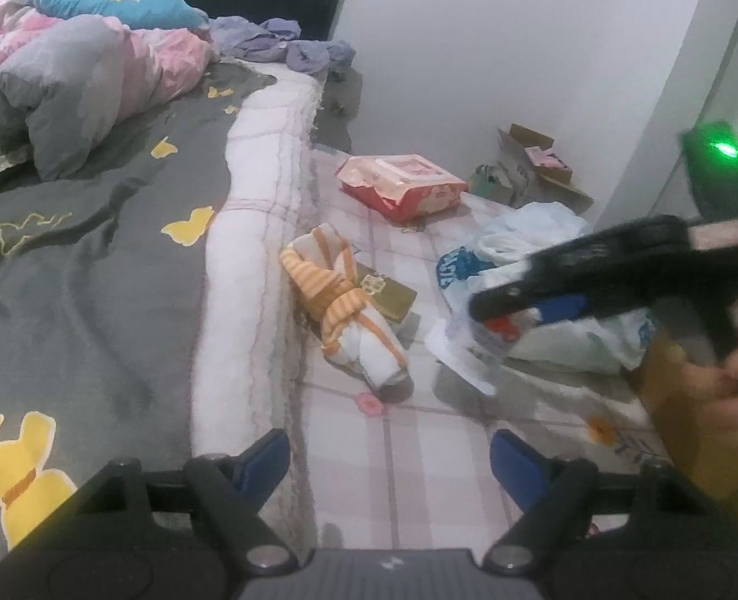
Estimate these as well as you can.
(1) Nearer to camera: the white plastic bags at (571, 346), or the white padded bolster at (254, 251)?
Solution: the white padded bolster
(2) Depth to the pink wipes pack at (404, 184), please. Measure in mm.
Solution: roughly 524 mm
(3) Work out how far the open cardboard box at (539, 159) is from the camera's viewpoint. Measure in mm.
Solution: roughly 1821 mm
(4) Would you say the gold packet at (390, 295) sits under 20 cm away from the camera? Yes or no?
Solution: no
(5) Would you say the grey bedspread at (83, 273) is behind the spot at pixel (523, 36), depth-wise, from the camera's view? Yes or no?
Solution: no
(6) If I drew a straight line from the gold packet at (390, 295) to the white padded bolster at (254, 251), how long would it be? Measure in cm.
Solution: roughly 12.1 cm
